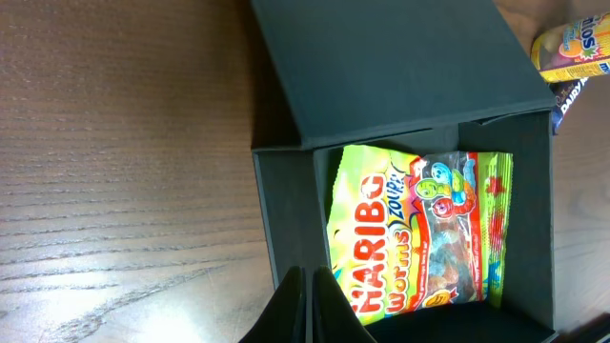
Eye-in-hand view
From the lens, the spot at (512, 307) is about 27 centimetres away.
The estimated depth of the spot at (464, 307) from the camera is 28 centimetres.
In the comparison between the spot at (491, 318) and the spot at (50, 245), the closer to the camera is the spot at (50, 245).
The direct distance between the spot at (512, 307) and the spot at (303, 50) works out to 28 centimetres.
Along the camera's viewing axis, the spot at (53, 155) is 16 centimetres out.
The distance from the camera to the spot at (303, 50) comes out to 15 centimetres.
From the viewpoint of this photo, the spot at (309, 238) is 16 centimetres away.
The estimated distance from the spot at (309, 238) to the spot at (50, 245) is 14 centimetres.
